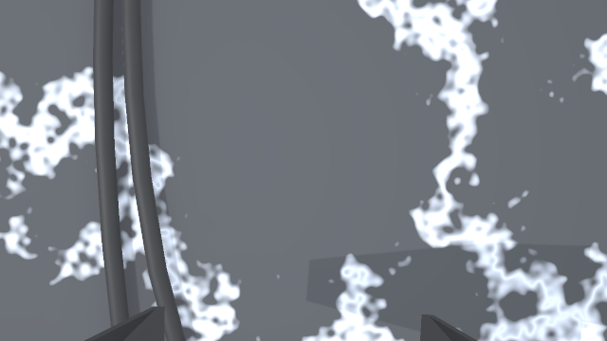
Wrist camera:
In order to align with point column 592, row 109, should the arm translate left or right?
Right.

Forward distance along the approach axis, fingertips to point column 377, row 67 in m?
0.060 m.

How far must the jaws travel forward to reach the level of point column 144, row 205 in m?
0.050 m.

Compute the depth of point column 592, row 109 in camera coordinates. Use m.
0.186 m.

